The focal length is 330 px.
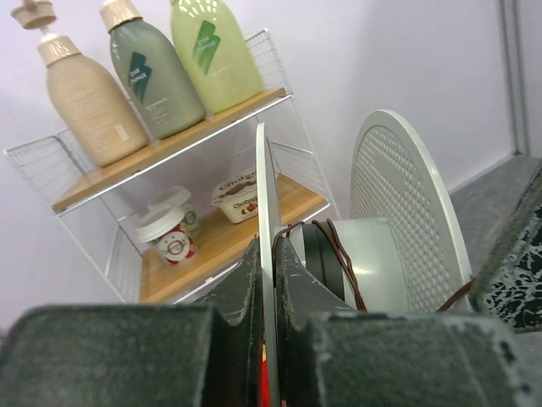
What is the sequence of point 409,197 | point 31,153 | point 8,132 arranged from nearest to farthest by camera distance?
point 409,197, point 31,153, point 8,132

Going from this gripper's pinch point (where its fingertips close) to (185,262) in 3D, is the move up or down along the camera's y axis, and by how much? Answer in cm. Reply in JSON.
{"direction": "down", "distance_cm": 6.3}

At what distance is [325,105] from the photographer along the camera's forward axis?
0.661 meters

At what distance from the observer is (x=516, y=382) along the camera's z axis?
0.029 meters

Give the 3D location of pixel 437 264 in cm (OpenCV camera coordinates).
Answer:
(6.2, 2.3, 12.8)

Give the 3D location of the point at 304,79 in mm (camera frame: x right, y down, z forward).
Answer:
(54, -239, 633)

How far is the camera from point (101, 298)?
0.645 meters

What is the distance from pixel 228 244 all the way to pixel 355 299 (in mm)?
330

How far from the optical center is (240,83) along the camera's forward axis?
0.431 meters

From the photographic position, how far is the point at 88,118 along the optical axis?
0.432 m

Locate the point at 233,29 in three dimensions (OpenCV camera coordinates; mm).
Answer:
(-54, -219, 413)

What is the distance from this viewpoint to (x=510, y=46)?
2.377ft

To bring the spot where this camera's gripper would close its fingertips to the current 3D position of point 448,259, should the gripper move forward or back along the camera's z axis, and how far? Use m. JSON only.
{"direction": "back", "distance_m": 0.028}

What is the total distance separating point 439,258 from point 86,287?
2.211ft

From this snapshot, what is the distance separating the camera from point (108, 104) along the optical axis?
43.8 cm

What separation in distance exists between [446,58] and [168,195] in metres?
0.640

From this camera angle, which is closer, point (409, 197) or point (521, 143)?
point (409, 197)

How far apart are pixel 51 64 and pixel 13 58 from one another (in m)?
0.147

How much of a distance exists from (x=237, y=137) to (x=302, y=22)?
9.47 inches

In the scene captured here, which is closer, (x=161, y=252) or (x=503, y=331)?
(x=503, y=331)

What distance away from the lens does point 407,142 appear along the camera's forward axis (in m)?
0.151

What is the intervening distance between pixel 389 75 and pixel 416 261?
2.075 ft

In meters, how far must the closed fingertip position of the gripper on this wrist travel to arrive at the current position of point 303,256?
0.026

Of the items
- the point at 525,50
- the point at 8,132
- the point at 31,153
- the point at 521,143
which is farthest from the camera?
the point at 521,143

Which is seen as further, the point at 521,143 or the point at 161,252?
the point at 521,143

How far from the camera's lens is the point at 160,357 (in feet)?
0.112

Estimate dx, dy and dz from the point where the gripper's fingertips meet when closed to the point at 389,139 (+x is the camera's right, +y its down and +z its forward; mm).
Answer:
(60, -53, 21)
